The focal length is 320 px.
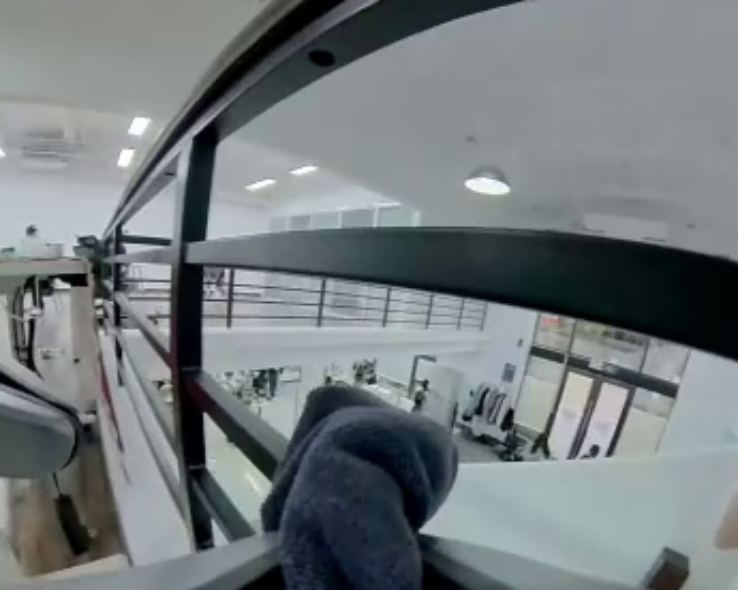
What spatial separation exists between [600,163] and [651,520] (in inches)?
202.28

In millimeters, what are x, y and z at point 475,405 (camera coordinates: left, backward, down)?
(-2723, -7591, 2680)

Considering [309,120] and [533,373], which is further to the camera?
[533,373]

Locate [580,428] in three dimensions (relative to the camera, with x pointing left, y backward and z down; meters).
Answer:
(-4.919, -6.244, 2.826)

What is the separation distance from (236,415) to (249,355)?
129.95 inches

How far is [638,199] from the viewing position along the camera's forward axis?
483.4cm

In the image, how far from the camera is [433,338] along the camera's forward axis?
5.93 meters

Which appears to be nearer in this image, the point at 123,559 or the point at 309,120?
the point at 123,559

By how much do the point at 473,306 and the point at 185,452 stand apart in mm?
7725

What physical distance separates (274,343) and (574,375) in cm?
663.0

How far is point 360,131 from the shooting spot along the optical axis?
4146 mm

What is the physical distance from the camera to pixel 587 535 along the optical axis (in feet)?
3.67

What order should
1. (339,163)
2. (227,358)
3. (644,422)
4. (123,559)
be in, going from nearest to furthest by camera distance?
(123,559) < (227,358) < (339,163) < (644,422)

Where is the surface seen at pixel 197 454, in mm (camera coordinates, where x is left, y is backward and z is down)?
(279, -440, 245)

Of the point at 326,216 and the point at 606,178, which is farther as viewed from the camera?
the point at 326,216

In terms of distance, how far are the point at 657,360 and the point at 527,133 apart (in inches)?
205.49

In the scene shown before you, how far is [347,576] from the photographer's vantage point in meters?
0.06

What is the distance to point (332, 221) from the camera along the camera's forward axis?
7427 millimetres

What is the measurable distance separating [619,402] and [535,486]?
21.351 feet

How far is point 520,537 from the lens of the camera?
133.7 cm

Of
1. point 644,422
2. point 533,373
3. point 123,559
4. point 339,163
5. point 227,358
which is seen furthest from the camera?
point 533,373

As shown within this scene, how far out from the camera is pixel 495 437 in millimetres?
7167

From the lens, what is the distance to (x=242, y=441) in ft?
0.96
